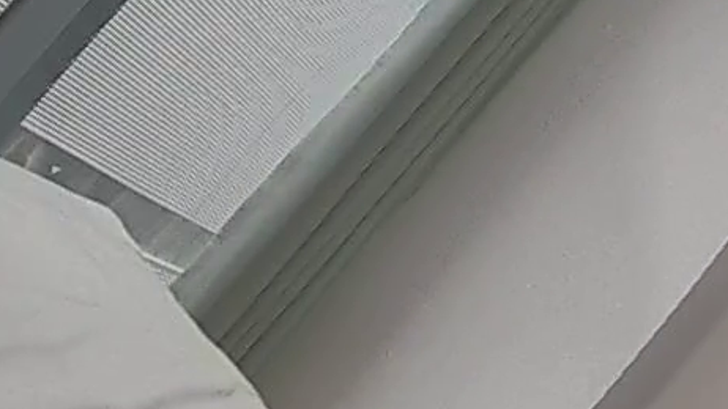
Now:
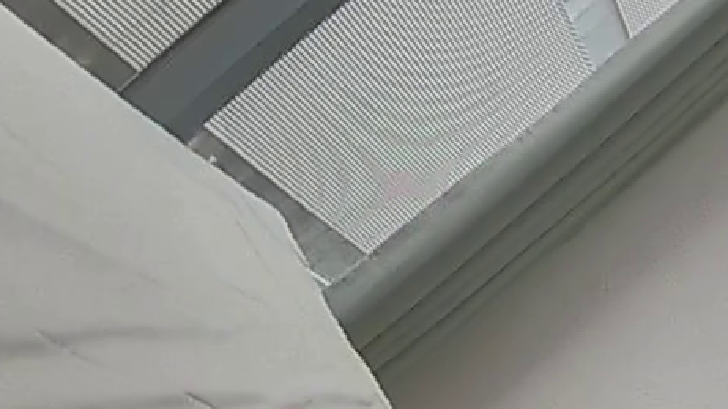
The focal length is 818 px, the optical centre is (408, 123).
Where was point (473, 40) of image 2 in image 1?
[285, 2]
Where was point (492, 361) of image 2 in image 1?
[358, 325]
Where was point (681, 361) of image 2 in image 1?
[545, 294]
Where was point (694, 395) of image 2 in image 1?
[563, 326]
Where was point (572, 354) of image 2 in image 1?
[437, 305]
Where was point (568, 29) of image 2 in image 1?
out of view
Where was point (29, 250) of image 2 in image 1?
out of view
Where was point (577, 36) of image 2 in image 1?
out of view
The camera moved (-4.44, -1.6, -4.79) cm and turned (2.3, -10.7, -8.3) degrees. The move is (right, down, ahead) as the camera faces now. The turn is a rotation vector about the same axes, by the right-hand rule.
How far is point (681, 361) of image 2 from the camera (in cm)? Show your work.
Same point in image 1: (545, 294)
Lens distortion: too large to triangulate
Depth by eye ≈ 200.0 cm
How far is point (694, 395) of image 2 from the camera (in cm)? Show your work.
Same point in image 1: (563, 326)
Lens distortion: too large to triangulate
Depth by eye ≈ 194.2 cm
